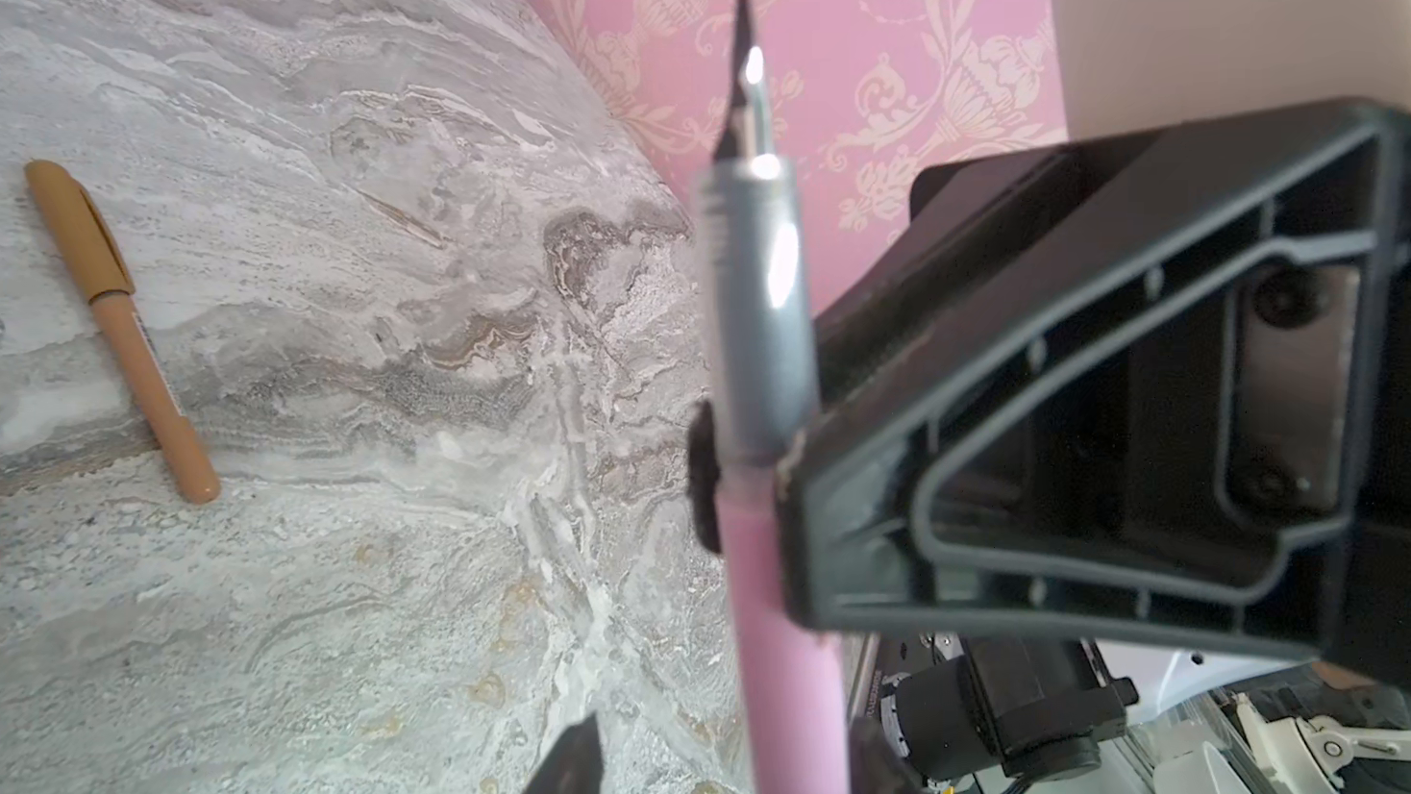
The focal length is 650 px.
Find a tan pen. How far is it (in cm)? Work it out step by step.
Location: (89, 252)
Opposite edges: (44, 161), (213, 498)
Apparent span = √((213 - 44)² + (498 - 161)²) = 377 px
Actual span ≈ 13.9 cm
Depth = focal length × actual span / apparent span = 650 × 13.9 / 377 = 24.0 cm
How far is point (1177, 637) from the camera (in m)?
0.079
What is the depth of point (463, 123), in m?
0.464
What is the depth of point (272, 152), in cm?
33.6
